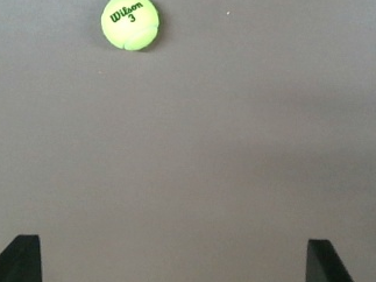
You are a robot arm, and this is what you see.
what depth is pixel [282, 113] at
Roughly 0.598 meters.
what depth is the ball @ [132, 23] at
Roughly 0.516 meters.
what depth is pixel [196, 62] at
Roughly 0.585 meters.
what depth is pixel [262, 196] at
Roughly 0.625 meters.
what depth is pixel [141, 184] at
Roughly 0.626 meters.
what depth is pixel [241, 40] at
Roughly 0.577 meters.
